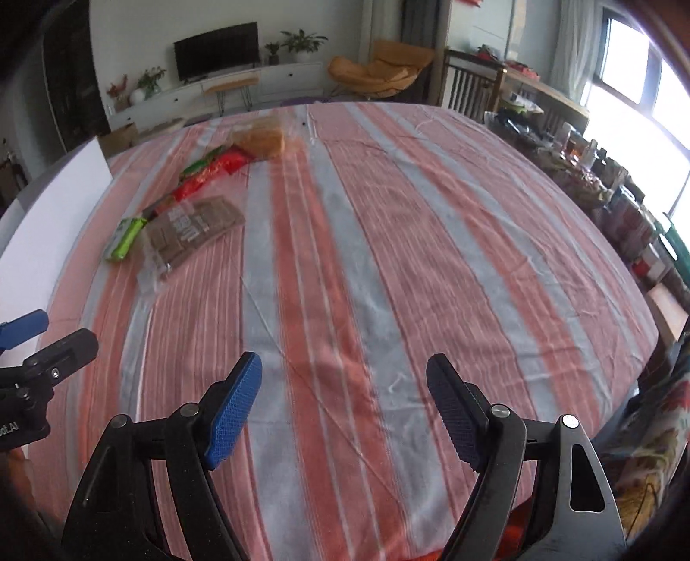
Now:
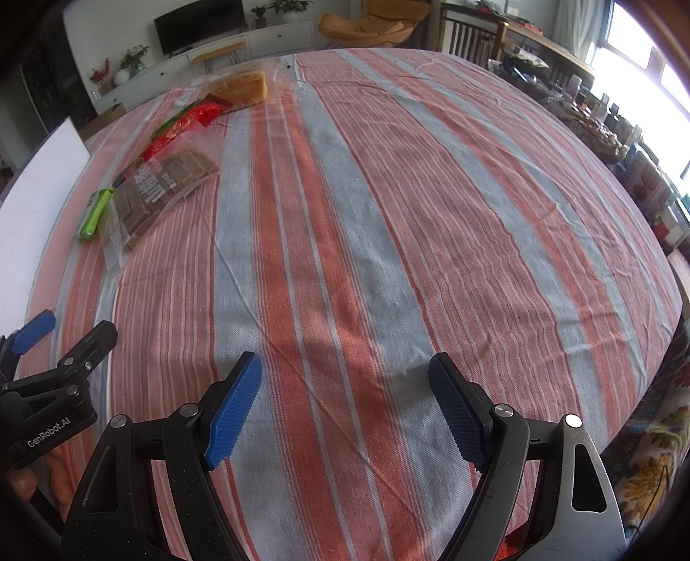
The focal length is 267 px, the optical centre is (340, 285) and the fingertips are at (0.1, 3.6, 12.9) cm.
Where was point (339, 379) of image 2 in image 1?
[341, 392]
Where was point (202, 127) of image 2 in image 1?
[227, 175]
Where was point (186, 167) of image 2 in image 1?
[217, 214]
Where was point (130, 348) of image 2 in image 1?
[164, 361]
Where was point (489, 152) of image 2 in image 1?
[472, 214]
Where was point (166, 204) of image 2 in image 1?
[199, 243]
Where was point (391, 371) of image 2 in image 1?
[380, 388]
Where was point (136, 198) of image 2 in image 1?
[171, 235]
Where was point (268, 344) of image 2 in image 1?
[288, 364]
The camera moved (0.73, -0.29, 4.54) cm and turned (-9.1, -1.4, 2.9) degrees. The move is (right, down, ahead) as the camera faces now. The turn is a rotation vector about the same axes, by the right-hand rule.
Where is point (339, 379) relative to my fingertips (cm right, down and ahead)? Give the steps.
Same point in image 1: (341, 392)
Lens distortion: too large to triangulate
Depth by eye ~ 11.8 cm
Right of the camera ~ -0.1 cm
Down from the camera ~ 4.3 cm
Offset = (right, down, depth) - fingertips = (-0.1, 4.3, 11.8) - (0.1, 3.6, 12.9) = (-0.2, 0.7, -1.1) cm
Would closing now pinch that exact spot? yes
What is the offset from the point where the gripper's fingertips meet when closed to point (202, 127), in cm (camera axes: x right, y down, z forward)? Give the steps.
Same point in image 1: (227, 175)
Lens distortion: too large to triangulate
Depth by eye ~ 19.2 cm
Right of the camera ~ -13.0 cm
Down from the camera ~ -14.8 cm
Offset = (right, down, depth) - fingertips = (-13.0, -14.8, 19.2) - (0.1, 3.6, 12.9) = (-13.1, -18.4, 6.3) cm
Would closing now pinch that exact spot? no
